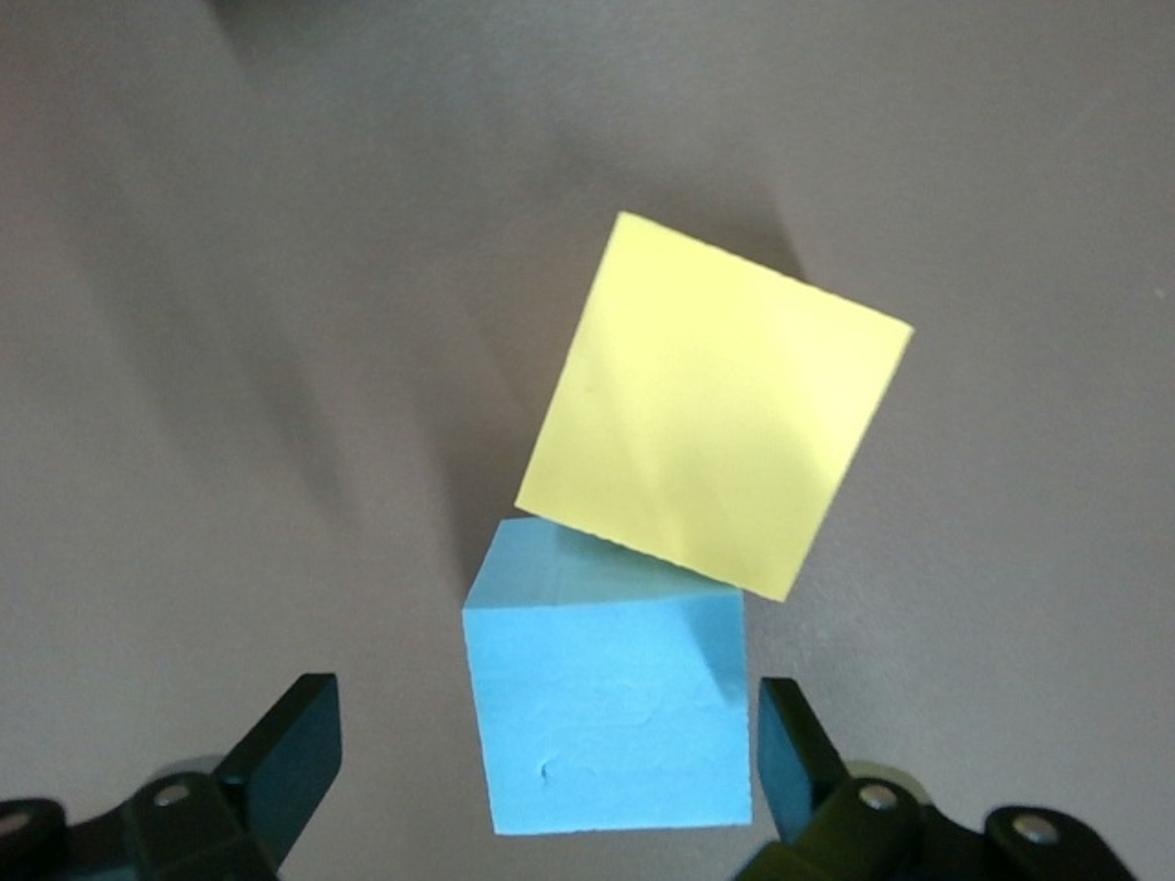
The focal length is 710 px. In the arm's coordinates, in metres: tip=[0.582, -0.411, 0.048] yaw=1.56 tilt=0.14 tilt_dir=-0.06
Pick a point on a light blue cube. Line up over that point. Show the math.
Light blue cube: pixel (610, 707)
Spot straight below the gripper: (548, 717)
Error right in the picture ≈ 0.015 m
Error up in the picture ≈ 0.009 m
Picture right, in the arm's axes = (cos(yaw), sin(yaw)) = (cos(1.56), sin(1.56)) = (0.011, 1.000)
Picture up, in the arm's axes = (-sin(yaw), cos(yaw)) = (-1.000, 0.011)
Move = error right · picture right + error up · picture up = 0.015 · (0.011, 1.000) + 0.009 · (-1.000, 0.011) = (-0.009, 0.015) m
New position = tip + move = (0.582, -0.411) + (-0.009, 0.015) = (0.573, -0.396) m
Distance to move = √((-0.009)² + 0.015²) = 0.017 m
Lined up before the move (within 0.02 m)? 0.017 < 0.02, so yes
